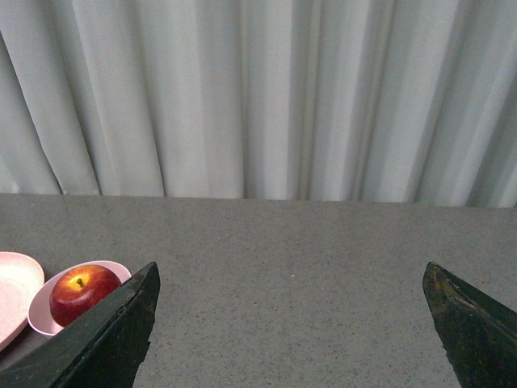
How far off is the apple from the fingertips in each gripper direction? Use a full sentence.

Relative to the gripper's fingertips, the apple is positioned 210 mm to the left, 204 mm down and 197 mm forward.

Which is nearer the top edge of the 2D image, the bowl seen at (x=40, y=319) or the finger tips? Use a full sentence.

The finger tips are nearer the top of the 2D image than the bowl seen at (x=40, y=319).

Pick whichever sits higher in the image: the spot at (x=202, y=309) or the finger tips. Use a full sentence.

The finger tips are higher in the image.

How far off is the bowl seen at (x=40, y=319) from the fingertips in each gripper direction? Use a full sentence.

Relative to the gripper's fingertips, the bowl seen at (x=40, y=319) is positioned 280 mm to the left, 259 mm down and 190 mm forward.

